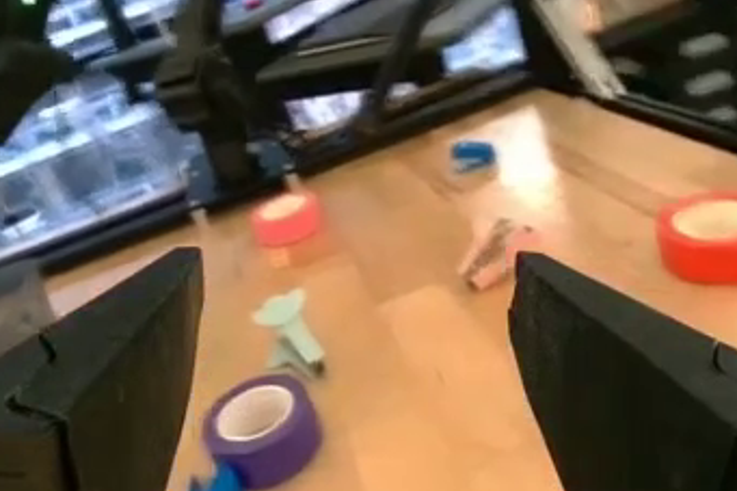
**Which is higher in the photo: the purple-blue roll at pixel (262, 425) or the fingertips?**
the fingertips

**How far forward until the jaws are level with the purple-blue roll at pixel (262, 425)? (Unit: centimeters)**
roughly 21.8 centimeters

